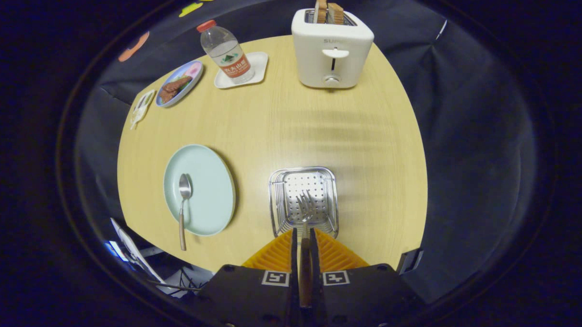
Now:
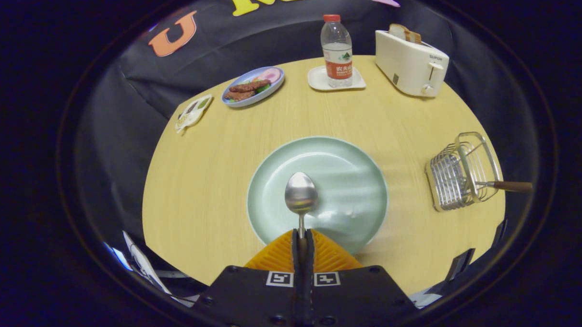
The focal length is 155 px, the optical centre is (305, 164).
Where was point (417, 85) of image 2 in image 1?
[316, 76]
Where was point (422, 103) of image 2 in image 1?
[327, 96]
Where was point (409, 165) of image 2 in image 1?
[263, 174]
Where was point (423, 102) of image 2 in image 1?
[329, 95]
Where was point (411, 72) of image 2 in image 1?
[302, 63]
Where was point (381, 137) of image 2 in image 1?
[246, 143]
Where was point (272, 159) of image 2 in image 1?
[172, 162]
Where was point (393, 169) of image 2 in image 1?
[246, 176]
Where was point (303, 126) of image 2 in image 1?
[196, 129]
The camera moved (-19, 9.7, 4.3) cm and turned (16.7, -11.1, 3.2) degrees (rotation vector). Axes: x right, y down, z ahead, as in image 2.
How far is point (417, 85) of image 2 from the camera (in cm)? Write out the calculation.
Match in image 1: (316, 76)
Lens distortion: too large to triangulate
Depth: about 22.5 cm
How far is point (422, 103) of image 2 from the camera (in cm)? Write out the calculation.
Match in image 1: (327, 96)
Lens distortion: too large to triangulate
Depth: about 26.1 cm
